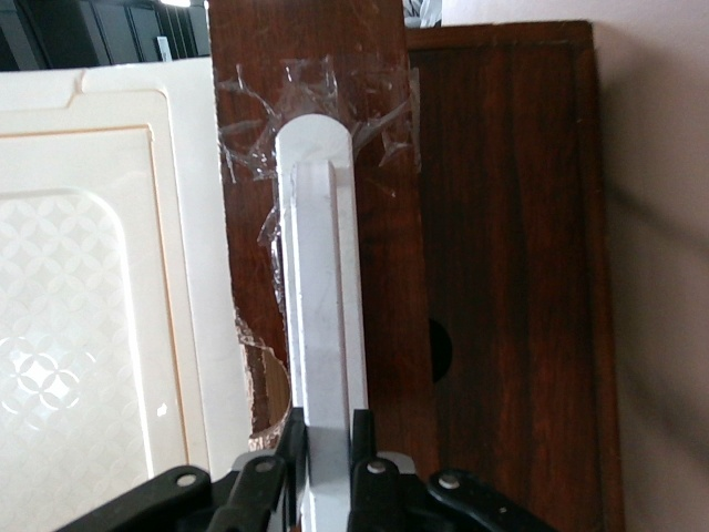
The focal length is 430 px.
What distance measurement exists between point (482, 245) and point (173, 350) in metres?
0.189

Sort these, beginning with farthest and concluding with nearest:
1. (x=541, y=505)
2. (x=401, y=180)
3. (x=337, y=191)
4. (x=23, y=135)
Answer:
(x=541, y=505)
(x=23, y=135)
(x=401, y=180)
(x=337, y=191)

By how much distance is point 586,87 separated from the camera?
24.3cm

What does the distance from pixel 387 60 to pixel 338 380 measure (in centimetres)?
12.9

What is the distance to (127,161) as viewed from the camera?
0.239 m

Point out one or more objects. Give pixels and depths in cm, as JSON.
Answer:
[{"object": "cream cabinet panel", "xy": [101, 288], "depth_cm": 24.4}]

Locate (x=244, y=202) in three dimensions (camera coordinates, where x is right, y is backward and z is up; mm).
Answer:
(-47, -179, 29)

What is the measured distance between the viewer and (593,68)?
0.242 m

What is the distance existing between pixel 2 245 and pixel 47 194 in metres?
0.038

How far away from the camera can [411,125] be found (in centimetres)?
17.9

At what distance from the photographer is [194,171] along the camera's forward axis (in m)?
0.241

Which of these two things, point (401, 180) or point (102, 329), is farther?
point (102, 329)

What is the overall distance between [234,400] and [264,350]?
84 mm

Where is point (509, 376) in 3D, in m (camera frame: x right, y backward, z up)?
(0.088, -0.250, -0.061)

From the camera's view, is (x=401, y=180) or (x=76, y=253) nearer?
(x=401, y=180)

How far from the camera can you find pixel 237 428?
10.01 inches

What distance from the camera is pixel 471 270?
0.807ft

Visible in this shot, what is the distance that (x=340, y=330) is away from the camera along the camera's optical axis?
0.150m
